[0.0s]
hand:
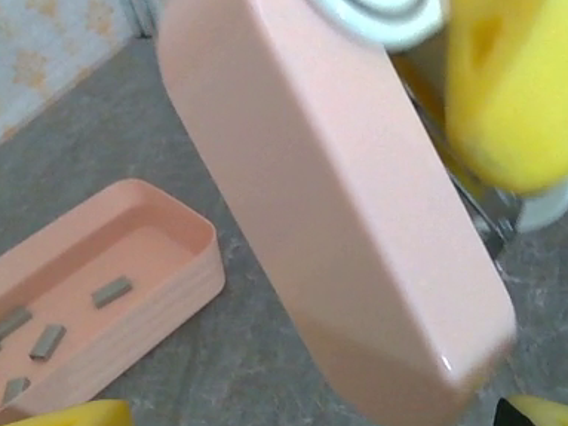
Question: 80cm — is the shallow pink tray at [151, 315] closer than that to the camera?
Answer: yes

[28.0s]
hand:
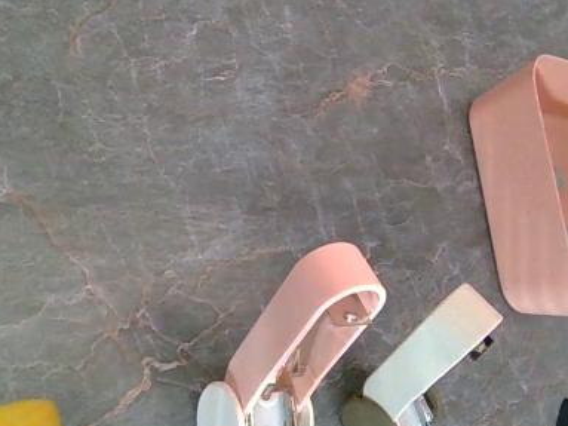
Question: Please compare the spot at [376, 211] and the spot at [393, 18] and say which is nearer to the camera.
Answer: the spot at [376, 211]

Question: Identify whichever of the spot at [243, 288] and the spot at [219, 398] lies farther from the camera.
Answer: the spot at [243, 288]

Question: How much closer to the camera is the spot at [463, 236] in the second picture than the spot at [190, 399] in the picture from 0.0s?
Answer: 5.4cm

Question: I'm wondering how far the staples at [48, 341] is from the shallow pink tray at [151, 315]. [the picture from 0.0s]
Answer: around 8.9cm

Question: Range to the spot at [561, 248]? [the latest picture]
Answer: around 25.5cm

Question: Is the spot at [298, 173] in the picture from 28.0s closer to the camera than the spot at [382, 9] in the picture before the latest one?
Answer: no

